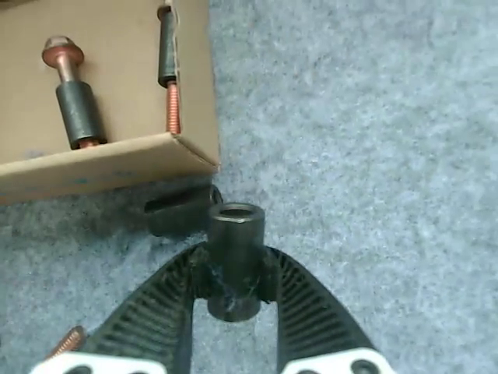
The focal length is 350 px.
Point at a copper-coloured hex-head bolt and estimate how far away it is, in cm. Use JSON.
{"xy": [61, 54], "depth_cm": 18.8}
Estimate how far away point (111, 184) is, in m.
0.18
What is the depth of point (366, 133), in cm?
16.3
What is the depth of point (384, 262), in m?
0.15
